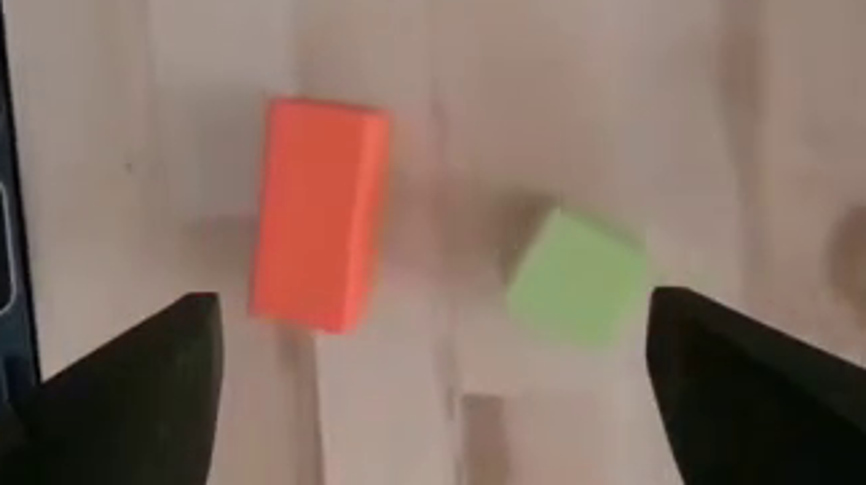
If the green block located at (580, 277) is nudged a bit to the left in the camera view, does the horizontal gap between it and the orange bar shrink? yes
Between the orange bar and the green block located at (580, 277), which would max() with key set to pixel x return, the green block located at (580, 277) or the orange bar? the green block
